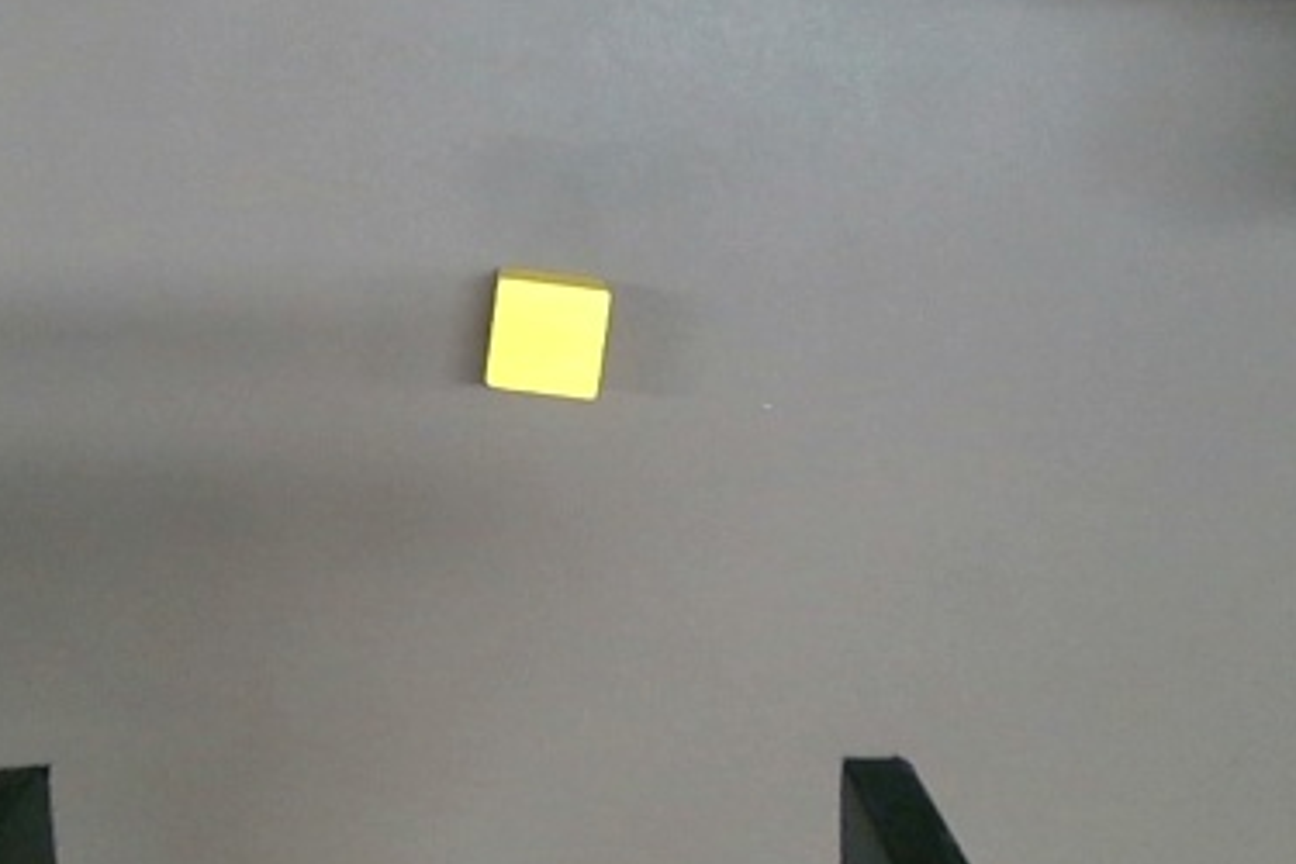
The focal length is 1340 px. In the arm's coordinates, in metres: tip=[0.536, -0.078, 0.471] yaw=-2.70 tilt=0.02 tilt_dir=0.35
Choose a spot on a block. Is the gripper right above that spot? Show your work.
Block: pixel (551, 336)
Spot straight below the gripper: (525, 323)
Error right in the picture ≈ 0.010 m
Error up in the picture ≈ -0.006 m
Picture right, in the arm's axes = (cos(yaw), sin(yaw)) = (cos(-2.70), sin(-2.70)) = (-0.904, -0.427)
Picture up, in the arm's axes = (-sin(yaw), cos(yaw)) = (0.427, -0.904)
Move = error right * picture right + error up * picture up = 0.010 * (-0.904, -0.427) + (-0.006) * (0.427, -0.904) = (-0.012, 0.001) m
Target = tip + move = (0.536, -0.078) + (-0.012, 0.001) = (0.524, -0.077) m
Distance to move = sqrt((-0.012)^2 + 0.001^2) = 0.012 m
Lined up (within 0.02 m)? 0.012 < 0.02, so yes
